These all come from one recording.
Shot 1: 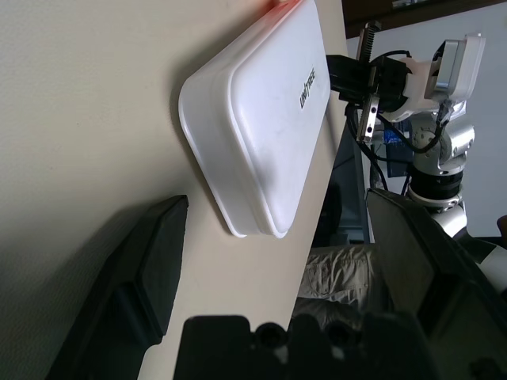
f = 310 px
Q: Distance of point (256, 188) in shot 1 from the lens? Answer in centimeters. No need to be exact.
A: 14
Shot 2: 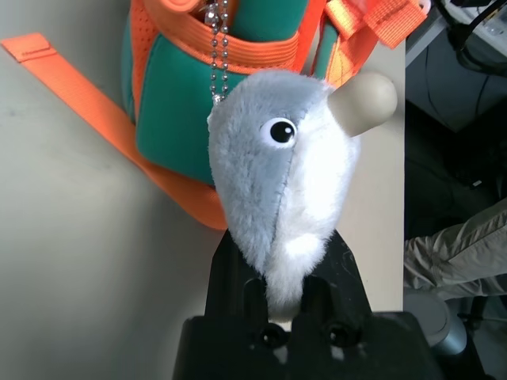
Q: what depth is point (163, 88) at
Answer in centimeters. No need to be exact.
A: 16
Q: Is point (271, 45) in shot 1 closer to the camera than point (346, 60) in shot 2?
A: yes
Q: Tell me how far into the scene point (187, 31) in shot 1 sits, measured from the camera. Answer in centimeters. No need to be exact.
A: 14
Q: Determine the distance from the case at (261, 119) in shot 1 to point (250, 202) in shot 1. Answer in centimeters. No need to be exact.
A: 4
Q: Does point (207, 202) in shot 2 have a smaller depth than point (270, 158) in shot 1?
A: no
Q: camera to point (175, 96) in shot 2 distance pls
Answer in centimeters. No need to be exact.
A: 16
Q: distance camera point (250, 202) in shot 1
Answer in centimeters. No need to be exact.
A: 14
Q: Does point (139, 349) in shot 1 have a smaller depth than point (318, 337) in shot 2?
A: no
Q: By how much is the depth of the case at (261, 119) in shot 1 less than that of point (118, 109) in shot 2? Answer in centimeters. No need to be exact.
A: 9
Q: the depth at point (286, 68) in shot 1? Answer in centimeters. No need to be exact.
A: 16
